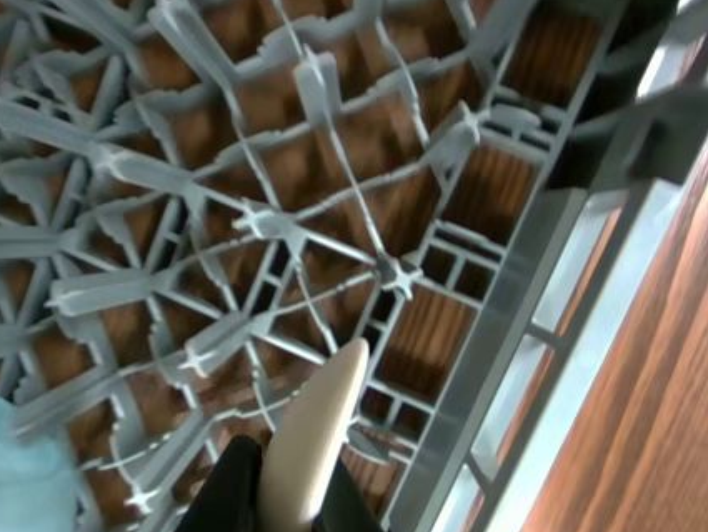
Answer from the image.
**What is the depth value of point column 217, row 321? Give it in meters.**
About 0.249 m

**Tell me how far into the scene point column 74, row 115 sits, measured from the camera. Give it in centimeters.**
About 24.3 cm

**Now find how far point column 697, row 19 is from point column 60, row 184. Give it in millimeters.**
About 263 mm

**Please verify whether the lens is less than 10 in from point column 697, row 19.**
Yes

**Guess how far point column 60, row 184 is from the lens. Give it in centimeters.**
About 25.1 cm

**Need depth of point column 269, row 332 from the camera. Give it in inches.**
About 10.1 in

